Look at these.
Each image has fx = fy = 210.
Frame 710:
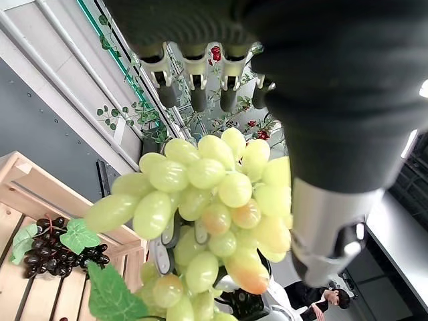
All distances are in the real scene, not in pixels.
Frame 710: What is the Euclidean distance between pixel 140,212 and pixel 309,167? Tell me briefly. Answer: Roughly 11 centimeters.
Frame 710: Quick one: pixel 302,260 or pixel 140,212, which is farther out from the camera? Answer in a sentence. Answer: The farther one is pixel 140,212.
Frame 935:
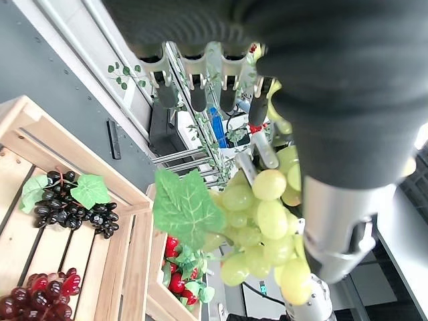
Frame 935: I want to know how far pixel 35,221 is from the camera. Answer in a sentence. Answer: It's about 34 centimeters away.
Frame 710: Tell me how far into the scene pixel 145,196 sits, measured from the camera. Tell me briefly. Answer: Maybe 14 centimeters.
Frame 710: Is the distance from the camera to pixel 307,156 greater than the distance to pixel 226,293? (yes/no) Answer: No
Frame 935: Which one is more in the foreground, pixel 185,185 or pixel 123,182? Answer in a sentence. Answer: Pixel 185,185 is closer to the camera.
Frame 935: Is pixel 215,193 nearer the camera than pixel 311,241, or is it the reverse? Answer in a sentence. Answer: Pretty sure it's pixel 311,241.
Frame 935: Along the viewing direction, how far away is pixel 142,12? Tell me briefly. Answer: About 7 centimeters from the camera.
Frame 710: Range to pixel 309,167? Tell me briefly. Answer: About 6 centimeters.
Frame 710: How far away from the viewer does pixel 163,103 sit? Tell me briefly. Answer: 16 centimeters or so.
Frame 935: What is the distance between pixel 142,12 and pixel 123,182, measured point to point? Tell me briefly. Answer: ~43 centimeters
